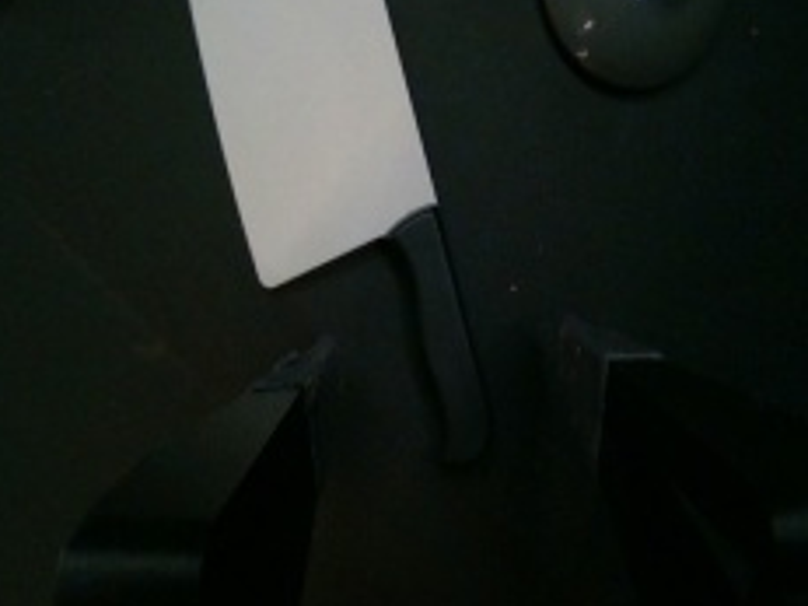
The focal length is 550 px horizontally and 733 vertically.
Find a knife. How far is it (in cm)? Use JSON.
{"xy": [341, 131], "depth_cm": 15.5}
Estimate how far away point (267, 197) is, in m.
0.156
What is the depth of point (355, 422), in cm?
15.9
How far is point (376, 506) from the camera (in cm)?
16.0
